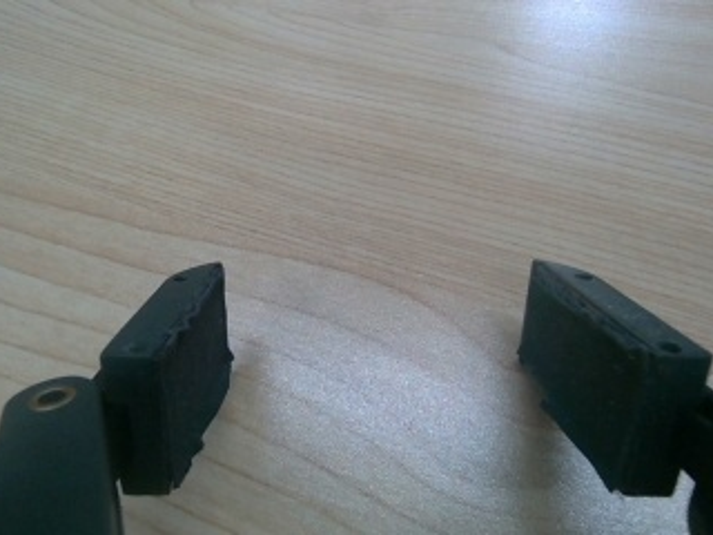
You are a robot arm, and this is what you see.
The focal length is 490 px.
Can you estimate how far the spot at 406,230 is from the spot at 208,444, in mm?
70 mm

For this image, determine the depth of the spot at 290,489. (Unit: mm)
96 mm

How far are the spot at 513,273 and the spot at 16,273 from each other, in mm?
129 mm

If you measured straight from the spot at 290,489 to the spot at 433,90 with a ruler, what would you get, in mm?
121 mm

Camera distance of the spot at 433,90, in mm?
154 mm

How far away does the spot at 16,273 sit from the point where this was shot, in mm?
124 mm

